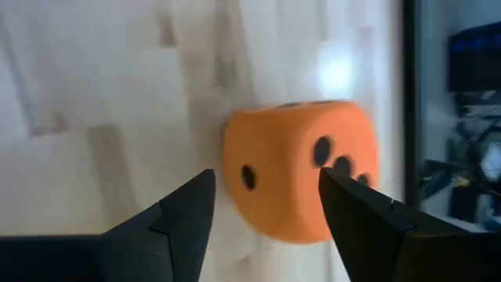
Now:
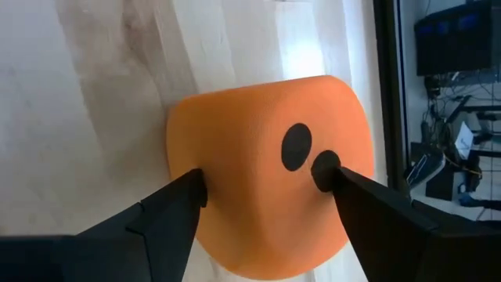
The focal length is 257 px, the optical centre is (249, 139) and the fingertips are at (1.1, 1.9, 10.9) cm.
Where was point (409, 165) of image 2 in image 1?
[421, 180]
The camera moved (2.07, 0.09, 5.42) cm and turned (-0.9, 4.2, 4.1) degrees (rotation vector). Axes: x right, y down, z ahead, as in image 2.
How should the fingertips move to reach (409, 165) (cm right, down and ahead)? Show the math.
In image 1: (421, 180)
Lens distortion: small, but the point shifts too little to triangulate reliably
Depth ≈ 29.1 cm
Right of the camera ≈ 18.3 cm
Down from the camera ≈ 3.0 cm
From the fingertips = (right, down, depth) − fingertips = (18.3, 3.0, 29.1) − (1.1, 1.9, 10.9) = (17.2, 1.1, 18.2) cm
Between the fingers? no
